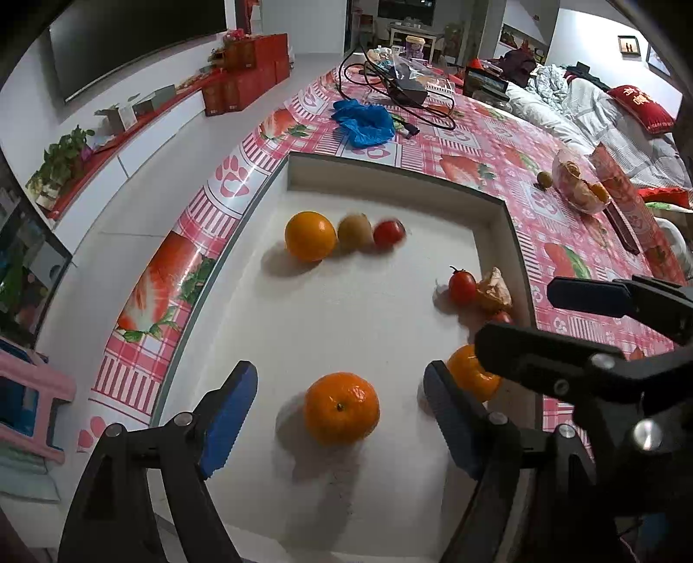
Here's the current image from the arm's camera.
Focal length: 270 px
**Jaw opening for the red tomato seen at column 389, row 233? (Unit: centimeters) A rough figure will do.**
3 centimeters

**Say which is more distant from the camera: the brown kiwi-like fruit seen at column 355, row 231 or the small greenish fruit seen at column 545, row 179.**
The small greenish fruit

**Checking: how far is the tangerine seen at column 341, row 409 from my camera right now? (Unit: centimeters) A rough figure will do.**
11 centimeters

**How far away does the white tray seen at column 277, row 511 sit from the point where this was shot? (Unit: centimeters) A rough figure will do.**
11 centimeters

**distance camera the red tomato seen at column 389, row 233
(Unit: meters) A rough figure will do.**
0.19 meters

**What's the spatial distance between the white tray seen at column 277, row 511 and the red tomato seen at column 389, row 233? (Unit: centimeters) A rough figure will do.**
20 centimeters

